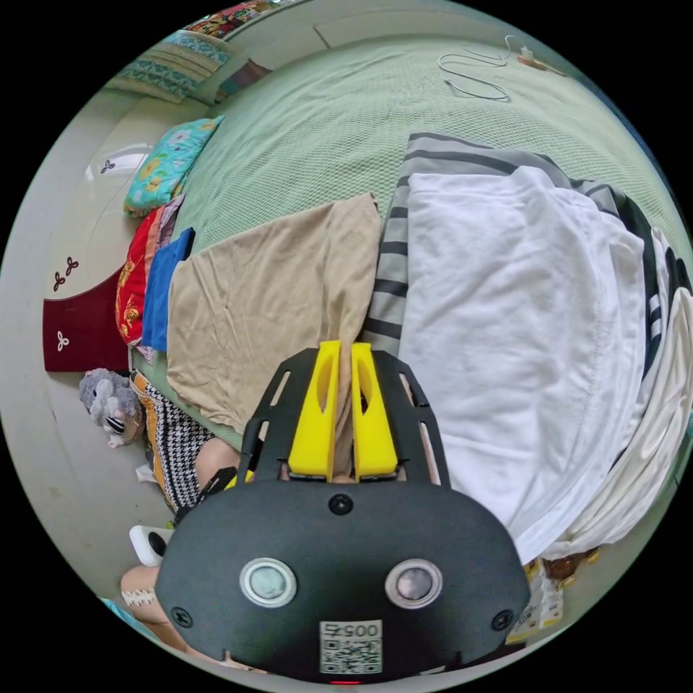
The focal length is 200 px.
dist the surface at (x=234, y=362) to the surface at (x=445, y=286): 29.2 centimetres.
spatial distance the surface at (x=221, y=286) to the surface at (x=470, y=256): 33.2 centimetres.
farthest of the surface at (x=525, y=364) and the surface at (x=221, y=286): The surface at (x=221, y=286).
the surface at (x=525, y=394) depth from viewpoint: 9.9 centimetres.
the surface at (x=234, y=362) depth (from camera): 27.7 centimetres.
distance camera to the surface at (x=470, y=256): 10.3 centimetres.
